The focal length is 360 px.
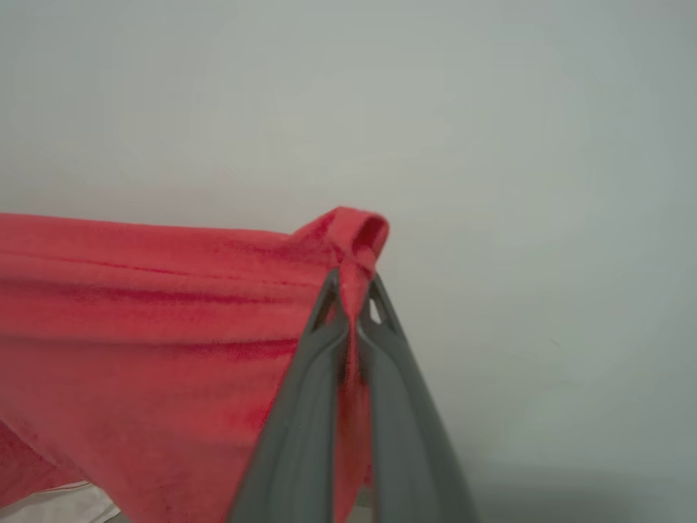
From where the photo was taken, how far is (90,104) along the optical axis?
0.24 meters

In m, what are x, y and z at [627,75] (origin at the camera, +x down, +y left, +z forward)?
(-0.110, -0.165, 0.201)

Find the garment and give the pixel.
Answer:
(105, 305)

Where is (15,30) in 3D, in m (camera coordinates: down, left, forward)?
(-0.156, 0.225, 0.224)

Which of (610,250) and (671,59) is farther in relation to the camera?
(610,250)

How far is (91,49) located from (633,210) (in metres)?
0.38

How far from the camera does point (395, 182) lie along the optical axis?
0.25 meters

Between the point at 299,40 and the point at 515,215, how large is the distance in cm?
18.5

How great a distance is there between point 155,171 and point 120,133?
0.03 m

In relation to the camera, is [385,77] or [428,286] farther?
[428,286]

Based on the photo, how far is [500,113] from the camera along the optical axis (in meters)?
0.22

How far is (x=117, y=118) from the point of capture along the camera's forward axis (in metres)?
0.25

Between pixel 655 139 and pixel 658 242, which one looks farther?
pixel 658 242

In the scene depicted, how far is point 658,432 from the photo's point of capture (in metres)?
0.35

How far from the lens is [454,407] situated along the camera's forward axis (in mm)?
367

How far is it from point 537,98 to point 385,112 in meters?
0.09

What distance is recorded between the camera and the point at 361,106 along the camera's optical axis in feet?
0.74

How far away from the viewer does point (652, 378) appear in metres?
0.31
